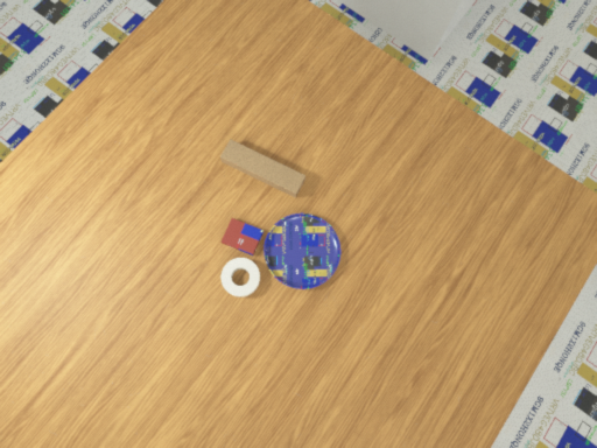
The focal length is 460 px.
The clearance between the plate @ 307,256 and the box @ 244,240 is 9 mm.
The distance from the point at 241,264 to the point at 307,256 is 117 mm.
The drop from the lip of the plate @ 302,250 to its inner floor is 9 mm.
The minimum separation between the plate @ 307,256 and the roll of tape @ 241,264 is 16 mm.
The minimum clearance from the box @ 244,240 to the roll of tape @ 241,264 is 11 mm.
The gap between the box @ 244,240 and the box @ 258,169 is 84 mm.
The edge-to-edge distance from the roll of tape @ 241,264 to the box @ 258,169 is 143 mm.
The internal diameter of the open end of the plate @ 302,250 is 132 mm.
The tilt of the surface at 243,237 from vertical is 90°.
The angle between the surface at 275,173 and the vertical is 90°.
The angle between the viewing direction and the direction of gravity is 14°.
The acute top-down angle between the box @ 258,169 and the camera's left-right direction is 26°.
